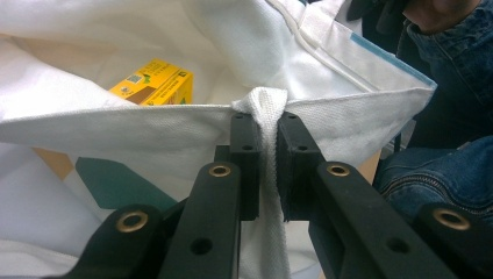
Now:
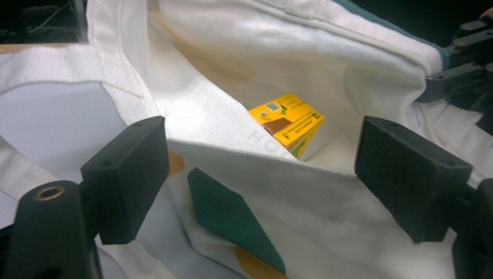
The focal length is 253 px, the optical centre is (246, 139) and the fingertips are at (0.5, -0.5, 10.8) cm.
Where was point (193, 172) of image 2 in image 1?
[78, 163]
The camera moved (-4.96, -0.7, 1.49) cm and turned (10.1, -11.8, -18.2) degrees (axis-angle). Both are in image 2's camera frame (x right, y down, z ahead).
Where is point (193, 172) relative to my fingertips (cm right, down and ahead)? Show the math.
Match in image 1: (78, 163)
Lens distortion: small
With the camera's turn undone = (78, 163) rotated by (-10.1, 11.8, 18.2) degrees = (137, 162)
Parallax in x = 137 - 193 = -56 px
Pixels from centre = 137 - 246 = -109 px
Depth = (focal length × move right - pixels from centre × move ahead) / parallax = (253 × (-4.96) - (-109) × 1.49) / (-56) = (-1254.88 - (-162.41)) / (-56) = -1092.47 / (-56) = 19.5 cm
Right of the camera = (x - centre x) × depth / focal length = (193 - 246) × 19.5 / 253 = -4.1 cm
Down from the camera = (y - centre y) × depth / focal length = (172 - 139) × 19.5 / 253 = 2.5 cm
From the fingertips = (right, down, depth) - fingertips = (-4.1, 2.5, 19.5) - (0.5, -0.5, 10.8) = (-4.6, 3.0, 8.7) cm
Would the fingertips close on that exact spot? no
